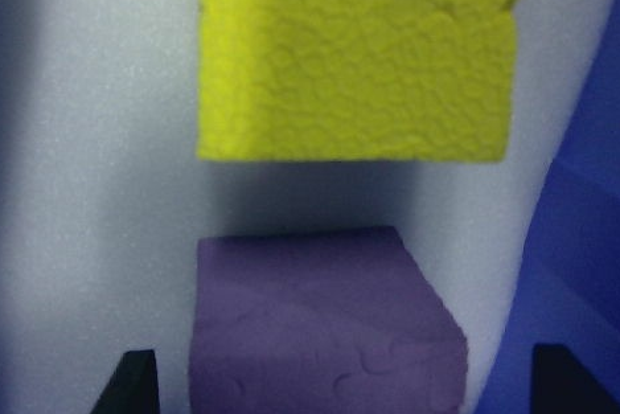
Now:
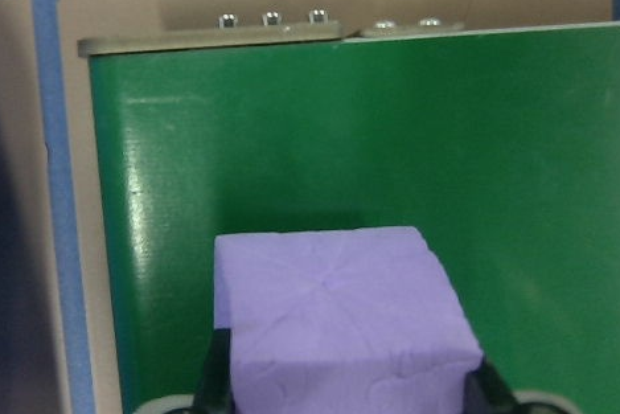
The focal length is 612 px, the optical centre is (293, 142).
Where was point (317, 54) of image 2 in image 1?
out of view
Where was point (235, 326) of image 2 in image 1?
moved
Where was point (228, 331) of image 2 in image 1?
on the gripper
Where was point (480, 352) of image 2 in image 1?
on the gripper
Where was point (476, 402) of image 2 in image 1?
on the gripper
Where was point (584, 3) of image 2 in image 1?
out of view
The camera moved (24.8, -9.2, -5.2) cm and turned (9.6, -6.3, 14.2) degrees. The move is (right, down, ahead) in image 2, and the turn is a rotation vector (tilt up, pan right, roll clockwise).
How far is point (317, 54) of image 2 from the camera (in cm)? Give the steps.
Match in image 1: out of view, so can't triangulate
Estimated depth ≈ 19.0 cm
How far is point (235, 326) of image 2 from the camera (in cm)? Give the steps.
Match in image 1: it moved, so can't triangulate
Estimated depth ≈ 14.3 cm
